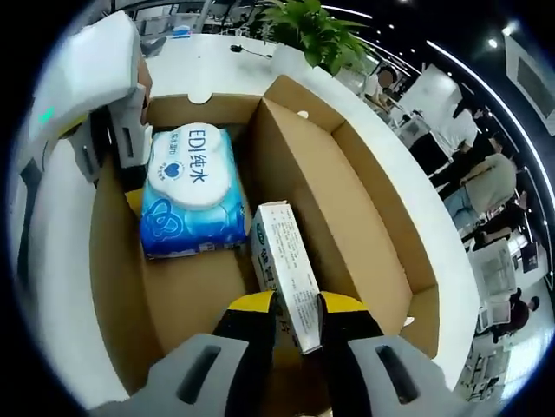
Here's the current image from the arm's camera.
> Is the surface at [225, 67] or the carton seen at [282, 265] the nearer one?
the carton seen at [282, 265]
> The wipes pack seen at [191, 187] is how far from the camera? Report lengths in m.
approximately 0.130 metres
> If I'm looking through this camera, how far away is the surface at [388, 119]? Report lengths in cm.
approximately 206.7 centimetres
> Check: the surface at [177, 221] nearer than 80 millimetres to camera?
nope
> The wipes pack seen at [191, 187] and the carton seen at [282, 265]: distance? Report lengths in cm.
approximately 9.3 centimetres
